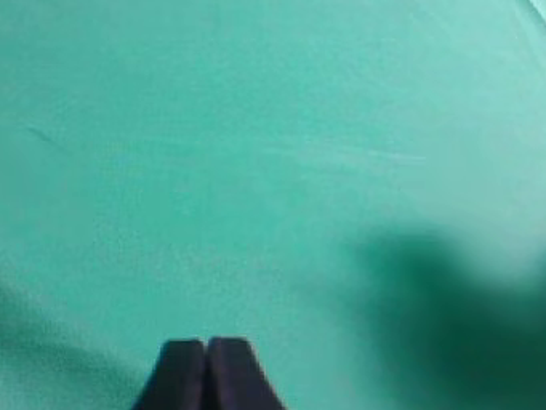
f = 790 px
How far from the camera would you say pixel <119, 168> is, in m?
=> Approx. 0.339 metres.
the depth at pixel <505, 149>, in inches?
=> Approx. 15.5 inches.
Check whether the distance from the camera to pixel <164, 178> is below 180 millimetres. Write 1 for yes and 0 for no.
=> 0
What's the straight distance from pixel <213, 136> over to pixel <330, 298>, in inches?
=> Approx. 3.9 inches.
